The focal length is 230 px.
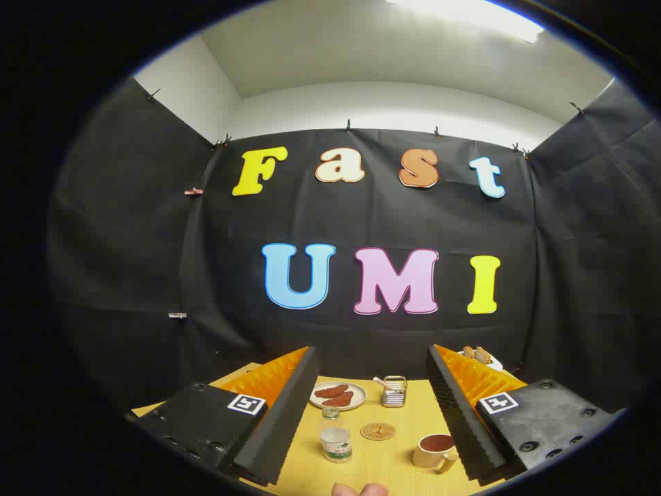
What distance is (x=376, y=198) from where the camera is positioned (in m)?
0.97

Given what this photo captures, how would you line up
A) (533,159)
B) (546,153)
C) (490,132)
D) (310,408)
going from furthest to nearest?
(490,132), (533,159), (546,153), (310,408)

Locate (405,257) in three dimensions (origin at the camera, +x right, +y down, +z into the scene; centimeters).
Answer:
(30.2, 4.3, 88.0)

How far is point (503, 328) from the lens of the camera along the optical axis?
0.74m

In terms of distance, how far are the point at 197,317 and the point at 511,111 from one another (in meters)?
2.54

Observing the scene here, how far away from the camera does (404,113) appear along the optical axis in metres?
1.13

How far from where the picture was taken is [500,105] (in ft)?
3.19

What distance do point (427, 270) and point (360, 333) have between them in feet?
1.31

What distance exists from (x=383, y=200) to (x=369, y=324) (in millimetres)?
613

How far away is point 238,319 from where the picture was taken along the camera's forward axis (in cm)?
91.5

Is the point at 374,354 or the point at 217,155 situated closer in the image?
the point at 374,354

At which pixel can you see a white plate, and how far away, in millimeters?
(357, 401), 562 millimeters

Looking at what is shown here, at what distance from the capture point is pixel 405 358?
773 mm

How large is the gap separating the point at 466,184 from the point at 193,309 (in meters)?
1.55

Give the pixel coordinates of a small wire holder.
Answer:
(394, 392)

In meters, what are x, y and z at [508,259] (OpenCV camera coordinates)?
(0.823, 0.054, 0.816)

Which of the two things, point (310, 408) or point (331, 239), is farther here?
point (331, 239)

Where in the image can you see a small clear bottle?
[335, 435]

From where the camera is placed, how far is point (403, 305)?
0.83 metres

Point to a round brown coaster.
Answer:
(378, 431)

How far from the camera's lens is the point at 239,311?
92.1cm

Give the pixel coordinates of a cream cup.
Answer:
[436,451]
